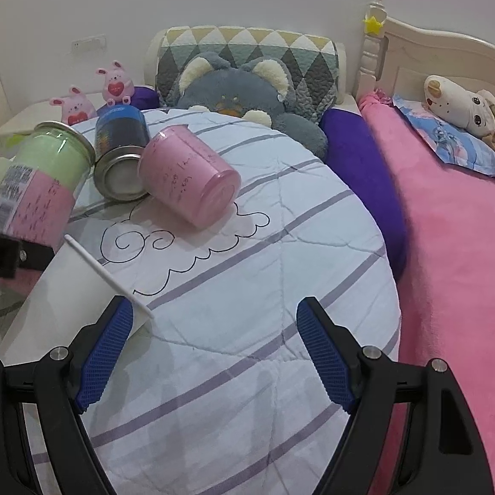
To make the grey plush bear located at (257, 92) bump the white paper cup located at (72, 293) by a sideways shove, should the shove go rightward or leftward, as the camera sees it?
leftward

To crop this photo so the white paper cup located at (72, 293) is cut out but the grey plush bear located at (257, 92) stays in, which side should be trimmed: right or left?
left

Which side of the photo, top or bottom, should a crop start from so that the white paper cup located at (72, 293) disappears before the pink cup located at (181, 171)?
bottom

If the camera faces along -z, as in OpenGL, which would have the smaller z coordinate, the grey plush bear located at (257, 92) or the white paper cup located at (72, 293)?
the grey plush bear

